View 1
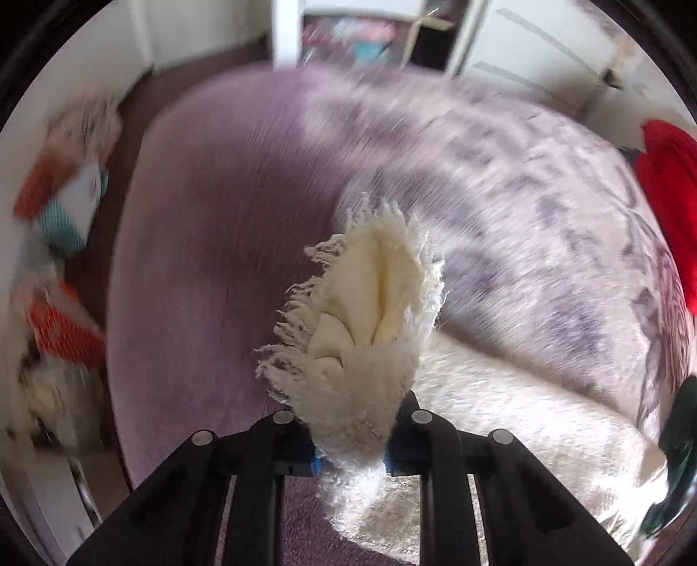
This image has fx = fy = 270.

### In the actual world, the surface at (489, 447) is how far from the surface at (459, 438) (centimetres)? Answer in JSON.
{"answer_cm": 1.1}

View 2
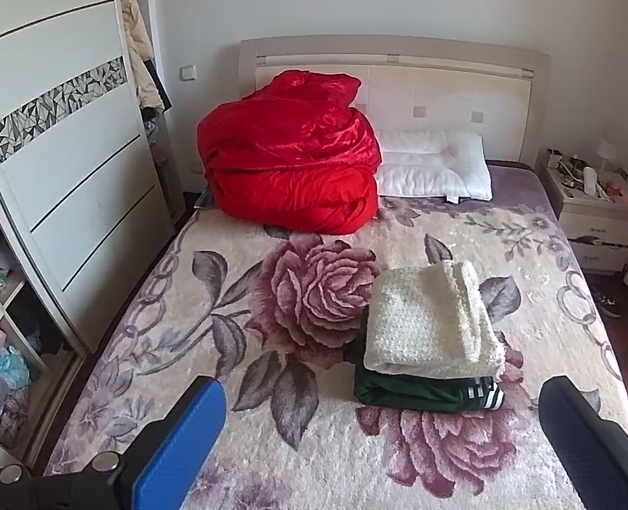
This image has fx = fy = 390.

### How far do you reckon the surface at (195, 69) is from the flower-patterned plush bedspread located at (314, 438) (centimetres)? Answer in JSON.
{"answer_cm": 255.5}

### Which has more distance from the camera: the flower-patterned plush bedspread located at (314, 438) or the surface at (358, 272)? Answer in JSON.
{"answer": "surface at (358, 272)"}

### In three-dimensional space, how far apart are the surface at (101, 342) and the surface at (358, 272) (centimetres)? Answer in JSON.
{"answer_cm": 176.9}

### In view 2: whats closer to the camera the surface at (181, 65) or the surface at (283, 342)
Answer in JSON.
{"answer": "surface at (283, 342)"}

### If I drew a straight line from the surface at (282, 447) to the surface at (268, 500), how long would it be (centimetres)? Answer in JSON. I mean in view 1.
{"answer_cm": 2.3}

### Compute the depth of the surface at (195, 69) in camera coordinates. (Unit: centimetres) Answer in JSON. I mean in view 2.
{"answer_cm": 255.4}

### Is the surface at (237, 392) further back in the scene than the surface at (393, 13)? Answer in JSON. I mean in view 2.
{"answer": false}

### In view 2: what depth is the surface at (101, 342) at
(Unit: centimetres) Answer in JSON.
{"answer_cm": 224.2}

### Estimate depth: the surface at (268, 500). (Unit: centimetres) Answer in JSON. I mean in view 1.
{"answer_cm": 4.5}

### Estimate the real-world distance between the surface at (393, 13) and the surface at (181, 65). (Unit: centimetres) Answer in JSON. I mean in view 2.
{"answer_cm": 155.0}

